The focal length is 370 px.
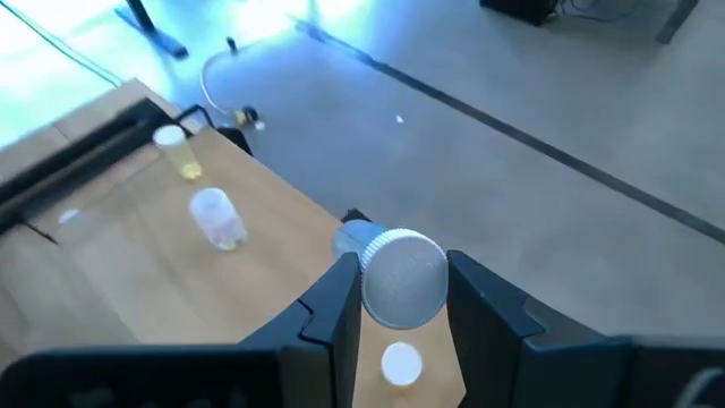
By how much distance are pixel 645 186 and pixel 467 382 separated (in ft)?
6.269

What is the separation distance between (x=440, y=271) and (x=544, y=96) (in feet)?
6.874

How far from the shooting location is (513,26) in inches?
89.67

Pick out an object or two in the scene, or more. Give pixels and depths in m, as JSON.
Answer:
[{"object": "pale bottle", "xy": [399, 272], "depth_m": 0.094}]

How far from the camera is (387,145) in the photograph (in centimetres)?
171.5

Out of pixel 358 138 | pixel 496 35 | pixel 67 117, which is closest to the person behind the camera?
pixel 67 117

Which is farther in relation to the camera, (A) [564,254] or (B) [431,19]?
(B) [431,19]

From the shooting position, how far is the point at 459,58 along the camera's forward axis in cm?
209.8

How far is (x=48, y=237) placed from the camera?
1.713ft

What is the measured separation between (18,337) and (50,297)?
5.1 cm

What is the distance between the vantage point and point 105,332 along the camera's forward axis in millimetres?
448

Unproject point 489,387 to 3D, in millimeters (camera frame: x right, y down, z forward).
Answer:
(24, 36, 72)

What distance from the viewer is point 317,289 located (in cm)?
8.0

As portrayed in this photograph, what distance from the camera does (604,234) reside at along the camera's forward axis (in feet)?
4.715

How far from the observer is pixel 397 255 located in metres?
0.094

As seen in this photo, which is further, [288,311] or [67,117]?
[67,117]

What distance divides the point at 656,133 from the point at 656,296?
0.911 meters

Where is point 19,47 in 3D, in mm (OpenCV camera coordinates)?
(-2038, -915, 2118)
